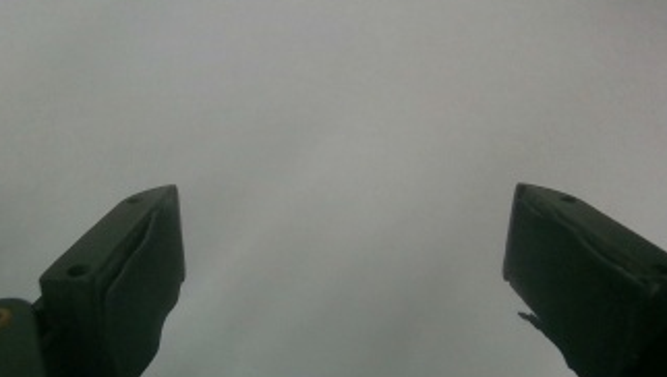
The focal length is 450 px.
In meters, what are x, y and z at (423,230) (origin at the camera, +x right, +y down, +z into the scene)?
(0.038, 0.018, 0.194)

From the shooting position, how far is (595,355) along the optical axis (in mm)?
77

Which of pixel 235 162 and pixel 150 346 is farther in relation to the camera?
pixel 235 162

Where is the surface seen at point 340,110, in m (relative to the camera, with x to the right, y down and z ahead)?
(0.003, -0.034, 0.197)

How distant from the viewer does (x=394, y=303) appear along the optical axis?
7.28 inches

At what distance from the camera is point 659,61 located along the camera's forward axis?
242 mm

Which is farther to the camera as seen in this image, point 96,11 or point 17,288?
point 96,11

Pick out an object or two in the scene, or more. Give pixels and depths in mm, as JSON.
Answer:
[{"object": "white table", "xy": [328, 69], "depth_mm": 200}]

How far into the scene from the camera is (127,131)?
6.87 inches

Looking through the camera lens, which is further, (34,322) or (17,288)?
(17,288)

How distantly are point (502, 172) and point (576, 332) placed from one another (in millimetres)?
136

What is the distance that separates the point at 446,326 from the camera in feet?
0.62

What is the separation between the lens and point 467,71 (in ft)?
0.71

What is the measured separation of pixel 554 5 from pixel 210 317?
0.732ft

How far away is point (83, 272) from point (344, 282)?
12.7 cm

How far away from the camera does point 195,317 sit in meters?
0.17

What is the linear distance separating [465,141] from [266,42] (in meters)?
0.10

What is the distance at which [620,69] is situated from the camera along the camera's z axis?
0.24 meters
